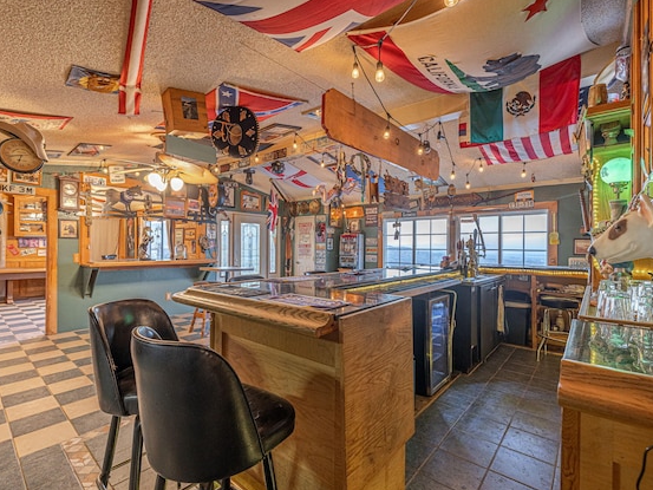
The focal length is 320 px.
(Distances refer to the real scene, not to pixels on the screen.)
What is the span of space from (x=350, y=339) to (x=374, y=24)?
2.15 meters

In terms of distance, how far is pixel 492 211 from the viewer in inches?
242

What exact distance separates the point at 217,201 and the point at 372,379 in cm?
601

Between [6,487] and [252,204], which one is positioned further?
[252,204]

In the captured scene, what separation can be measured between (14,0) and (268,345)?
2.31 meters

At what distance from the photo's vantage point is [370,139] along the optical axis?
2971 mm

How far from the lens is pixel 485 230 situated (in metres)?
6.38

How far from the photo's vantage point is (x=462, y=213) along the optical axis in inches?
255

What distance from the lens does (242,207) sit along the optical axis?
736 centimetres

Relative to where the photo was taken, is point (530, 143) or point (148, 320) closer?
point (148, 320)

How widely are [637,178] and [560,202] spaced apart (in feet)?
14.2

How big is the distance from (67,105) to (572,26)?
13.6 ft

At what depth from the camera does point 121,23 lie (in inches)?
78.1

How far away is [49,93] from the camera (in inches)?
108

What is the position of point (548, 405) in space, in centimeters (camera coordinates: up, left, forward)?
(-134, -186, 265)

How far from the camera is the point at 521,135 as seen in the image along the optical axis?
10.4 feet

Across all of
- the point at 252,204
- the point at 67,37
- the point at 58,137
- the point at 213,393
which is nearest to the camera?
the point at 213,393

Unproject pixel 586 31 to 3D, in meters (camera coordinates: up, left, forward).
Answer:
(1.47, -1.79, 2.19)

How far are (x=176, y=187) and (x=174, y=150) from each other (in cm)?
84

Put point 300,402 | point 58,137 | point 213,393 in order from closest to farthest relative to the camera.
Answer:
point 213,393 < point 300,402 < point 58,137

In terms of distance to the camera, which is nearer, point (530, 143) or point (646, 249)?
point (646, 249)

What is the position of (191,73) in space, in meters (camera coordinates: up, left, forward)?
(1.41, 1.11, 2.62)

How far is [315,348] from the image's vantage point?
1362 mm
